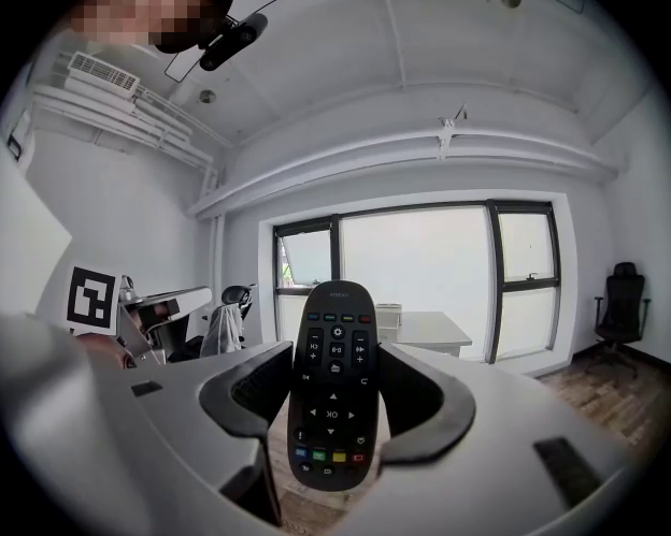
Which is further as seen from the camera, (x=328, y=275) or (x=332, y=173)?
(x=328, y=275)

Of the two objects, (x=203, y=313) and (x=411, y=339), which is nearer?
(x=411, y=339)

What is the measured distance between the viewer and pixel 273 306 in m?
2.055

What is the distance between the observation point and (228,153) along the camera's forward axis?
2.108 meters

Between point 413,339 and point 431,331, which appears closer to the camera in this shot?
point 413,339

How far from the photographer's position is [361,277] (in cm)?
175.2

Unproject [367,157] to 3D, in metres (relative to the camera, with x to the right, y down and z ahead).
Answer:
(0.243, -0.849, 1.089)

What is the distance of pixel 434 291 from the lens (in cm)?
147.6

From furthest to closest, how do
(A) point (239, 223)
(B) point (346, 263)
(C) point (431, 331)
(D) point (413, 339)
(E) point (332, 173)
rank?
(A) point (239, 223)
(B) point (346, 263)
(E) point (332, 173)
(C) point (431, 331)
(D) point (413, 339)

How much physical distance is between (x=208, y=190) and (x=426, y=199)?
2.682 m

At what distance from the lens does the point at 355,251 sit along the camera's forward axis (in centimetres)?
178.4

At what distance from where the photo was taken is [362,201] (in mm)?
1447

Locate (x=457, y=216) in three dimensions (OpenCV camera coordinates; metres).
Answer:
(1.248, -0.525, 1.390)

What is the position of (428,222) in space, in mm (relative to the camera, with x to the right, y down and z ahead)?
(955, -462, 1502)

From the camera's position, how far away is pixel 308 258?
7.122 ft

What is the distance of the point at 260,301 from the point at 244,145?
2360mm

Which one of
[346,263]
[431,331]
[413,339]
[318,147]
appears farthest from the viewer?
[346,263]

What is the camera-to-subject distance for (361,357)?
0.326 ft

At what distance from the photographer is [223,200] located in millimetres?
1670

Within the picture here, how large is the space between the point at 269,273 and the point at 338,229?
1.047 m

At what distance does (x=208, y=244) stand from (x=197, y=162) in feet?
3.934

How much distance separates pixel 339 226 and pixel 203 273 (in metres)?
2.082

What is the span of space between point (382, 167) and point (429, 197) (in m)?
0.514
